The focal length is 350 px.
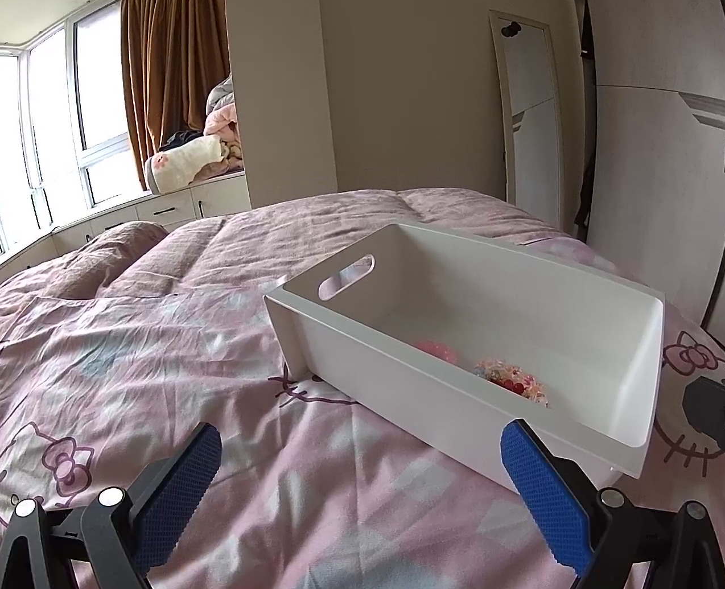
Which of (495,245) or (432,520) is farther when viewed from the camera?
(495,245)

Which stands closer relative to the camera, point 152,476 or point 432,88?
point 152,476

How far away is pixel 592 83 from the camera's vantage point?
134.4cm

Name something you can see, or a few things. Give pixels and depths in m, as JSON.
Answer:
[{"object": "beads", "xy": [511, 379], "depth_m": 0.291}, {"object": "bin", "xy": [634, 367], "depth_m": 0.237}]

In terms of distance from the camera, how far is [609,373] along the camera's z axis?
0.263 m

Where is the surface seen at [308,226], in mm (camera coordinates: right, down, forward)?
(-112, -145, 723)

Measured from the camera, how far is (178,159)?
153.6 cm

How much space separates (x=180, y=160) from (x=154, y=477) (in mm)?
1871

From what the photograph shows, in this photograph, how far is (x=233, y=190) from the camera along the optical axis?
1.667 meters

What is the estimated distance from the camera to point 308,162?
4.529 feet

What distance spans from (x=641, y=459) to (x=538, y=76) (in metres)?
1.947

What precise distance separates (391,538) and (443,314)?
249mm

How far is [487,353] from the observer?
12.82 inches

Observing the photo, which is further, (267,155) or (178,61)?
(178,61)

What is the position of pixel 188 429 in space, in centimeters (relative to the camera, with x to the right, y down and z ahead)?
(-15.7, 11.9, 26.9)

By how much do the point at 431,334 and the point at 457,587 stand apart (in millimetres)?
254

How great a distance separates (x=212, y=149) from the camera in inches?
61.80

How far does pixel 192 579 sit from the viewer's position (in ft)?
0.513
